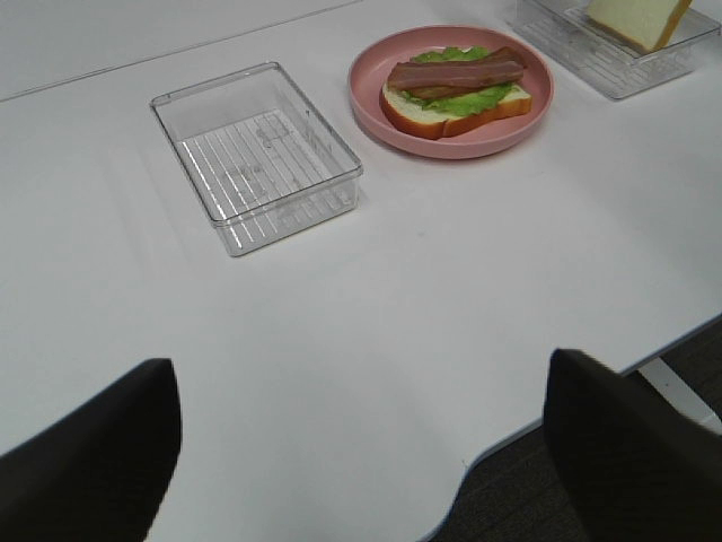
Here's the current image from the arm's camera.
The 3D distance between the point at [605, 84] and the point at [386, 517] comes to 0.492 meters.
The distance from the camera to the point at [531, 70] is 0.590 meters.
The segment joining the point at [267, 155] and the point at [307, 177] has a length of 0.054 meters.
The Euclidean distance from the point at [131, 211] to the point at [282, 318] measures 0.187 meters.
